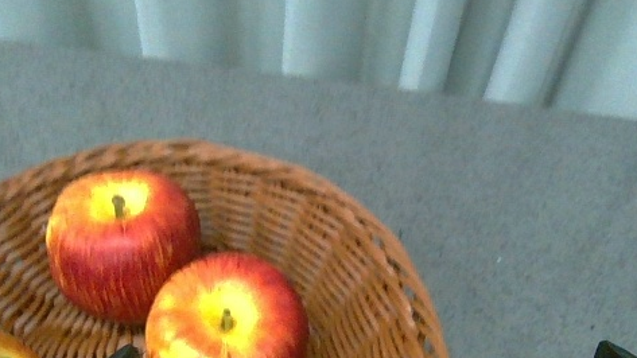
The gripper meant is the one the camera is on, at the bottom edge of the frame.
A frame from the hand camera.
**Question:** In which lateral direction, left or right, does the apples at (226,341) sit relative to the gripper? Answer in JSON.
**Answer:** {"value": "left"}

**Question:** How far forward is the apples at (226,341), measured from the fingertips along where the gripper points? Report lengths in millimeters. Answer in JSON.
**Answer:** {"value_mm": 79}

